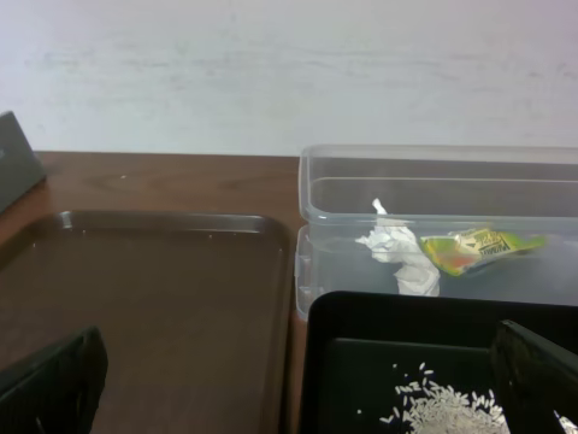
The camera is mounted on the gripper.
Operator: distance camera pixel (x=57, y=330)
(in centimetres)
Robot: 31.7 centimetres
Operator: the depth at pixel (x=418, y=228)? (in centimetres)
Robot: 27.4 centimetres
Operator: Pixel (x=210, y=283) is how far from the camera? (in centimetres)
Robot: 36.4 centimetres
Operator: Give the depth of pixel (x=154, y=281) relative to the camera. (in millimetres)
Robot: 368 millimetres
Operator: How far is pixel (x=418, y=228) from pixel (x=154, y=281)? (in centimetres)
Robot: 24.2 centimetres
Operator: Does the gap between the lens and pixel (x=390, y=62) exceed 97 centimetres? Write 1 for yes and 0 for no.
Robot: 0
